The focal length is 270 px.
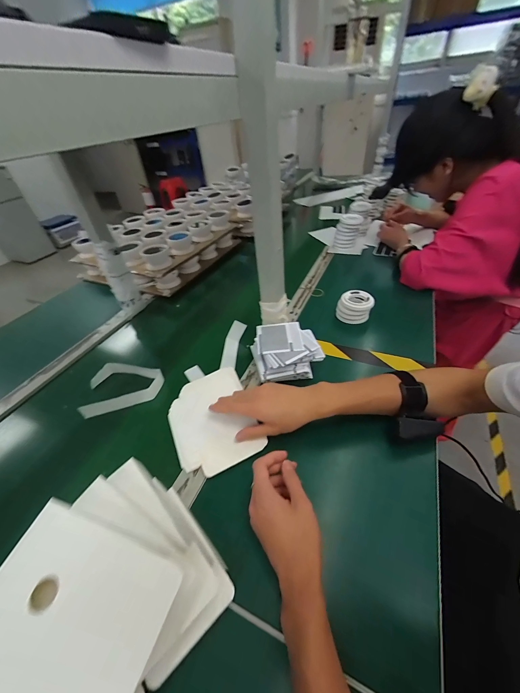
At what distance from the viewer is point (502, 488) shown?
102.8 centimetres

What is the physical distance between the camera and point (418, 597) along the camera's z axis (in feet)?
1.211

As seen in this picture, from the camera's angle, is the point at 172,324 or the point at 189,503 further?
the point at 172,324

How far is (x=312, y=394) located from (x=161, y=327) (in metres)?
0.606

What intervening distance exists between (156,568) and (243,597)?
20.1 cm

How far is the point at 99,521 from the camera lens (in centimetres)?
23.9

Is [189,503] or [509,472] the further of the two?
[509,472]

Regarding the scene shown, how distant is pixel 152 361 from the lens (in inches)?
33.44

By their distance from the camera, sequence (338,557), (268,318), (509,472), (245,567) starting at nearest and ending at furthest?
(245,567), (338,557), (268,318), (509,472)

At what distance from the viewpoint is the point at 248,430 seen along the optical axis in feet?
1.368

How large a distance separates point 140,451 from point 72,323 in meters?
1.071

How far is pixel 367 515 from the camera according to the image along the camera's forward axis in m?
0.446

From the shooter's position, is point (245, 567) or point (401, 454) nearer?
point (245, 567)

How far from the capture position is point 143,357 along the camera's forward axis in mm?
835

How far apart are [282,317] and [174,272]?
443 mm

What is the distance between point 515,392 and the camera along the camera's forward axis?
1.073ft

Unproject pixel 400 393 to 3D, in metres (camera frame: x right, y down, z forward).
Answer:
(0.209, 0.069, 0.401)

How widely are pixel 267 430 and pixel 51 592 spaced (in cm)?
27.1

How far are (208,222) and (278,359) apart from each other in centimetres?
70.8

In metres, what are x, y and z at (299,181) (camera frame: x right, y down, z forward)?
(0.248, -1.036, 1.701)

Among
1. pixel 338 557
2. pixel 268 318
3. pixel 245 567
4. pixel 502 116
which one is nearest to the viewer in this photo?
pixel 245 567

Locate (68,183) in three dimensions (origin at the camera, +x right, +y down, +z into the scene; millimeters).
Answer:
(-391, -332, 552)

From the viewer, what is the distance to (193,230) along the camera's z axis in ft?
3.058
